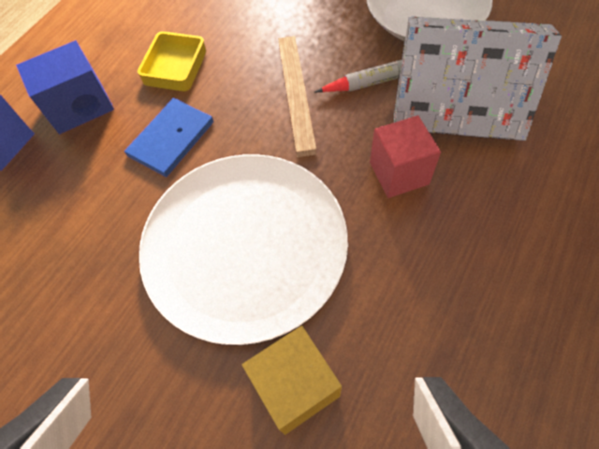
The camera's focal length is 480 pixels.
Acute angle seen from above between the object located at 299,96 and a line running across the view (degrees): 82 degrees
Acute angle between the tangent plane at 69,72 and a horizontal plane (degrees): 0 degrees
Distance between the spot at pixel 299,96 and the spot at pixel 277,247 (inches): 7 inches
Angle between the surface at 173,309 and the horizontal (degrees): 25 degrees
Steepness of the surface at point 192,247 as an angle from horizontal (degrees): 0 degrees
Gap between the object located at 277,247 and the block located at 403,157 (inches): 2 inches
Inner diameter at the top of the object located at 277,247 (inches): 7 inches
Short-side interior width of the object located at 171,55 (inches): 2 inches
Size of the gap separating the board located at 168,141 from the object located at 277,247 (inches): 1 inch
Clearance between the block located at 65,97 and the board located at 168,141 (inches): 2 inches
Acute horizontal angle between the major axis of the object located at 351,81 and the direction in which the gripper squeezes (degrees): 17 degrees
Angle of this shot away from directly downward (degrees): 28 degrees
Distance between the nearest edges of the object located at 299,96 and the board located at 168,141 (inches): 3 inches
